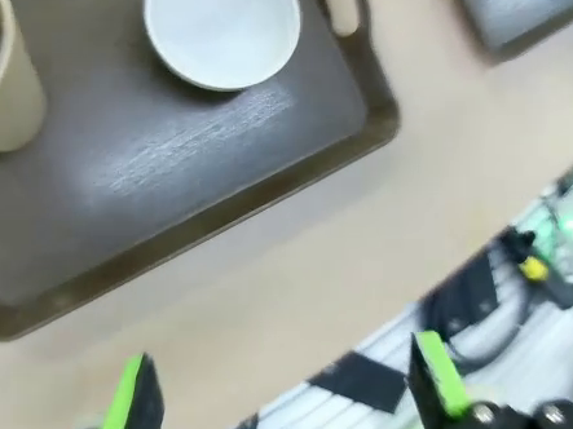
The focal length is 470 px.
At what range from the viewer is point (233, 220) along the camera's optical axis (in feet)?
1.121

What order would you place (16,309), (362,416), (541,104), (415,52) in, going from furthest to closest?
(362,416)
(541,104)
(415,52)
(16,309)

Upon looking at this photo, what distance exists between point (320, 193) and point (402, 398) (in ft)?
1.251

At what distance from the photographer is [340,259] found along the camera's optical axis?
0.407 meters

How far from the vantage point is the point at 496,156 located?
0.474 metres

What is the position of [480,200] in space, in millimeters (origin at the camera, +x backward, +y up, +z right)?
(-466, 14, 206)

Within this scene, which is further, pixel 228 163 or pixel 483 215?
pixel 483 215

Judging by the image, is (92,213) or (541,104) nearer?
(92,213)

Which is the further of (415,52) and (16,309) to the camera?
(415,52)

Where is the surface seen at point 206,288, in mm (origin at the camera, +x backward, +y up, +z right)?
(-363, -59, -63)

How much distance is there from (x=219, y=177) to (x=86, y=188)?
0.104 m

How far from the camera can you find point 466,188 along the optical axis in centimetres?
45.8

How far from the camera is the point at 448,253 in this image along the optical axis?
0.451m

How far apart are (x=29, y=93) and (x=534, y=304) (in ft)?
2.516

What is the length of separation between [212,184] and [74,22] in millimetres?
170

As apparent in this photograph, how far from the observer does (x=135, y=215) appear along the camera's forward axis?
340 mm

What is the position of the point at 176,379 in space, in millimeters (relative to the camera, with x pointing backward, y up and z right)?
(-355, -134, -88)

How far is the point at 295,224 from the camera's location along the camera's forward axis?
1.276 ft

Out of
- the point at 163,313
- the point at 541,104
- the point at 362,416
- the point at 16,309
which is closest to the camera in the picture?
the point at 16,309

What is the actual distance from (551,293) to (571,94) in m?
0.326

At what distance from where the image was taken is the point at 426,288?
1.451 feet

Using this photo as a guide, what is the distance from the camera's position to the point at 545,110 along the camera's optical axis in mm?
507

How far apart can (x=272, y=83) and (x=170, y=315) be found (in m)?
0.206
